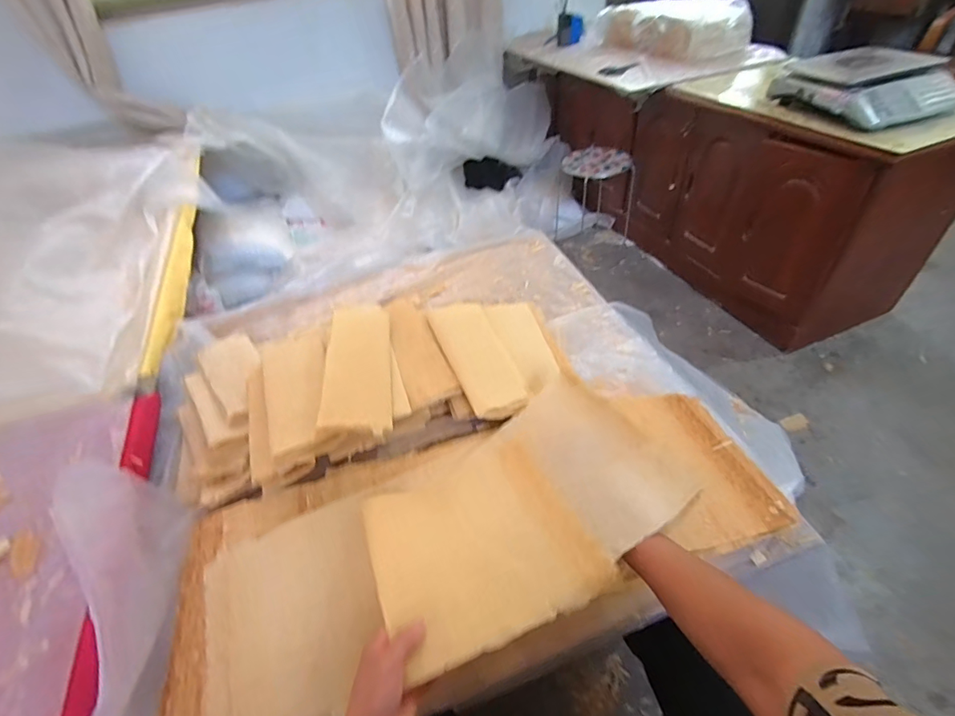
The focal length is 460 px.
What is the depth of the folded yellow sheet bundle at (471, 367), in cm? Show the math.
Endpoints: (452, 304), (509, 416)
Physical size ≈ 23.0 cm
Apparent size = √((509 - 452)² + (416 - 304)²) = 126 px
Distance from the camera = focal length × physical size / apparent size = 460 × 23.0 / 126 = 84.0 cm
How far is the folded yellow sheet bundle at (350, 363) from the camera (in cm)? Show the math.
Endpoints: (368, 305), (353, 432)
Physical size ≈ 21.9 cm
Apparent size = √((368 - 353)² + (432 - 305)²) = 128 px
Distance from the camera = focal length × physical size / apparent size = 460 × 21.9 / 128 = 78.7 cm
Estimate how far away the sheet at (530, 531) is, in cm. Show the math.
Endpoints: (386, 627), (663, 451)
Physical size ≈ 43.0 cm
Apparent size = √((663 - 386)² + (627 - 451)²) = 328 px
Distance from the camera = focal length × physical size / apparent size = 460 × 43.0 / 328 = 60.3 cm
